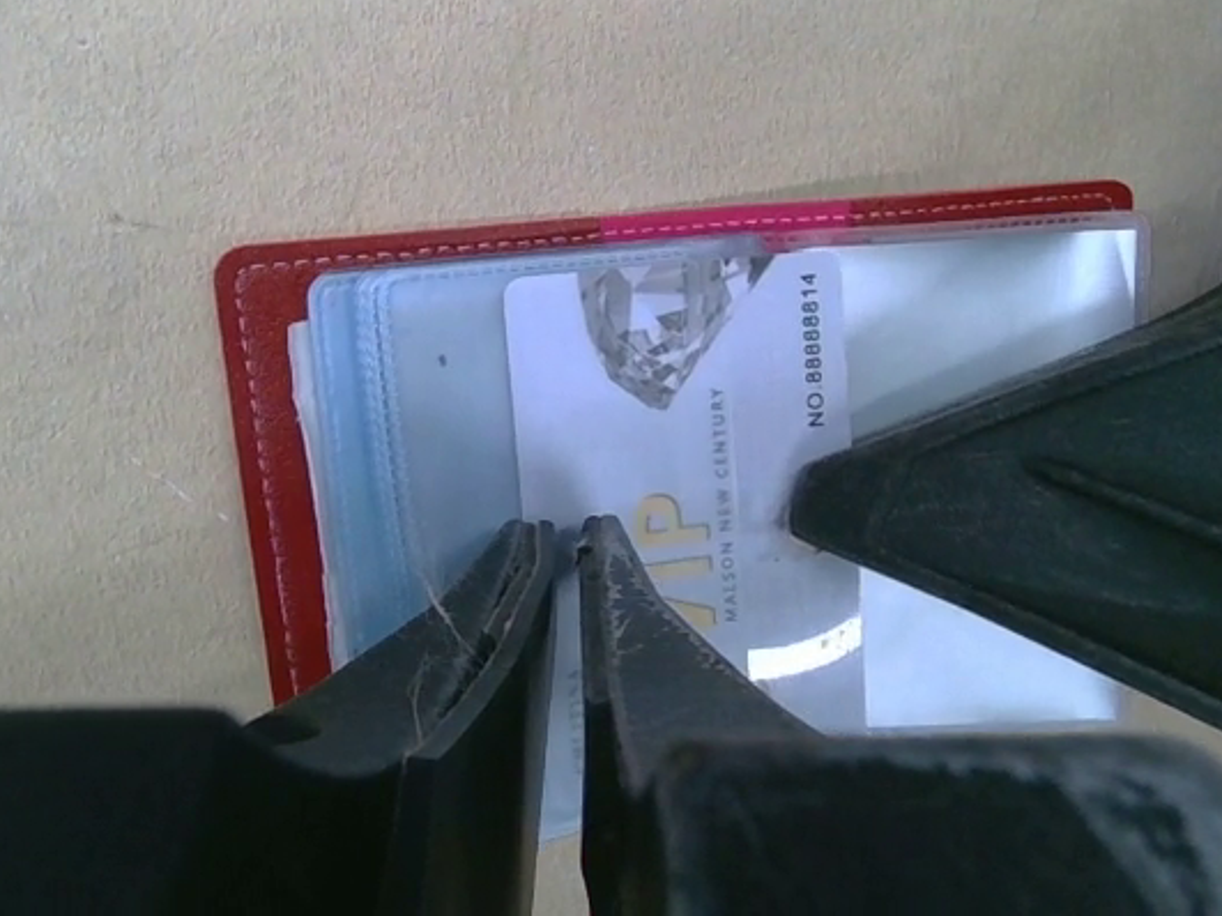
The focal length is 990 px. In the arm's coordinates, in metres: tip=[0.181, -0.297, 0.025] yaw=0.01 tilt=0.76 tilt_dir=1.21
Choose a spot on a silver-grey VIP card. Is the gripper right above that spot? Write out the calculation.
Silver-grey VIP card: at (684, 397)
Going straight down, the gripper lands at: (534, 511)
Gap right in the picture ~ 0.021 m
Gap up in the picture ~ 0.020 m
Picture right, in the arm's axes = (cos(yaw), sin(yaw)) = (cos(0.01), sin(0.01)) = (1.000, 0.010)
Picture up, in the arm's axes = (-sin(yaw), cos(yaw)) = (-0.010, 1.000)
Move = gap right * picture right + gap up * picture up = 0.021 * (1.000, 0.010) + 0.020 * (-0.010, 1.000) = (0.021, 0.020) m
New position = tip + move = (0.181, -0.297) + (0.021, 0.020) = (0.202, -0.277) m
Length of the move = sqrt(0.021**2 + 0.020**2) = 0.029 m
Lined up (within 0.02 m)? 0.029 >= 0.02, so no
